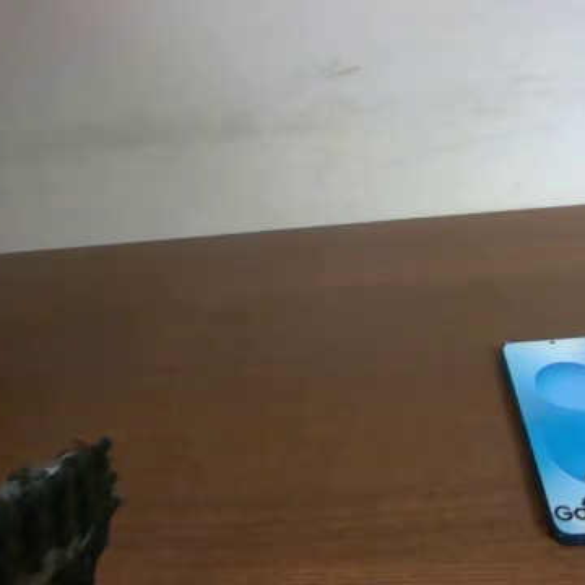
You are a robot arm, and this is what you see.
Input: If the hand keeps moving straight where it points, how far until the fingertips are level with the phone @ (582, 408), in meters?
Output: 0.190 meters
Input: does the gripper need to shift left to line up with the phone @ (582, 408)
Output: no
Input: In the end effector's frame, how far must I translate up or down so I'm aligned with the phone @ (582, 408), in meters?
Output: 0.135 meters down
